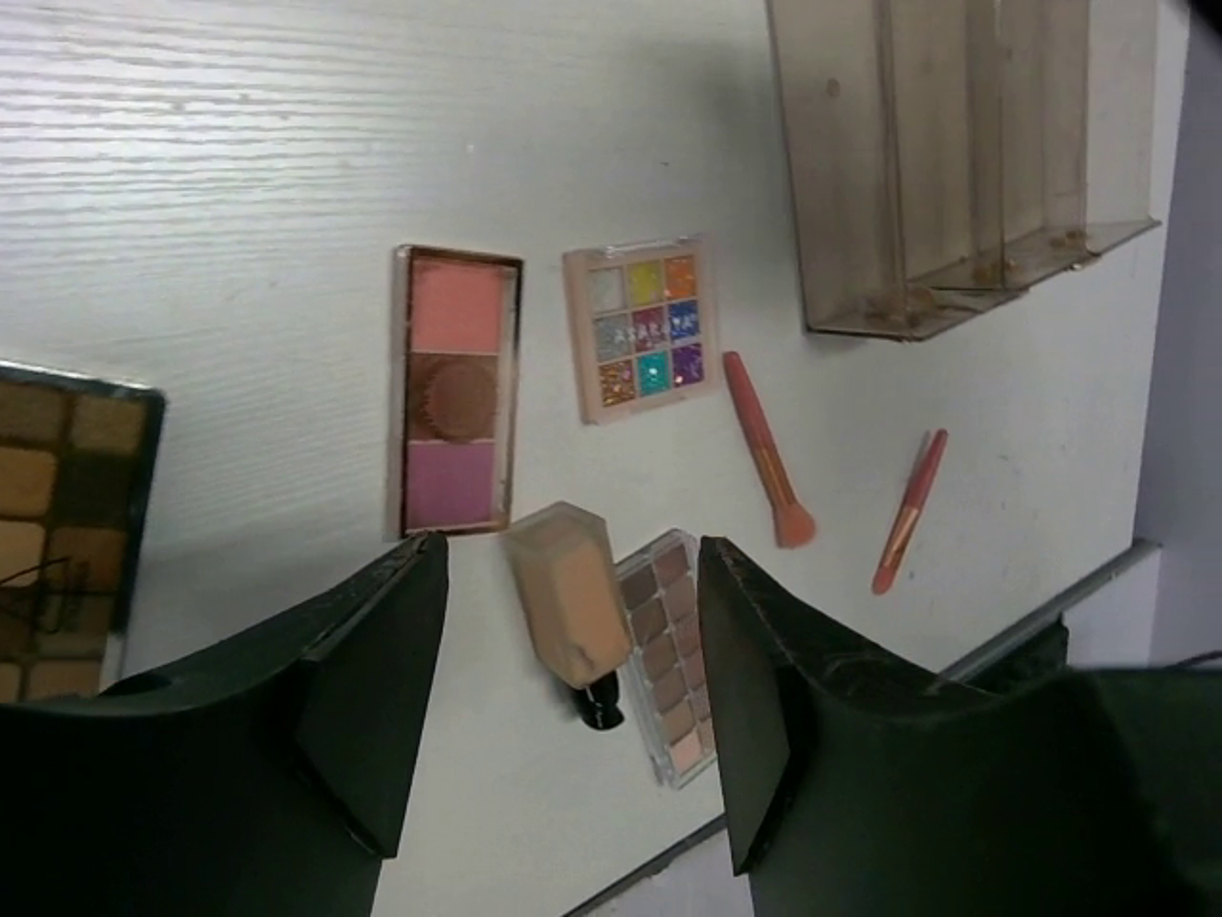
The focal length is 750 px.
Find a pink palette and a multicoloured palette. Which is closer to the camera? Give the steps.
Pink palette: pixel (461, 297), depth ≈ 26.8 cm
Multicoloured palette: pixel (642, 316), depth ≈ 31.8 cm
Depths: 26.8 < 31.8
Closer to the camera: pink palette
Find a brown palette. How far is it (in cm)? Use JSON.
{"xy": [669, 686], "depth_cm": 36.8}
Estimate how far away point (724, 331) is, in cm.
35.0
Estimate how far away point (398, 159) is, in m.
0.253
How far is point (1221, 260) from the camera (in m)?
0.606
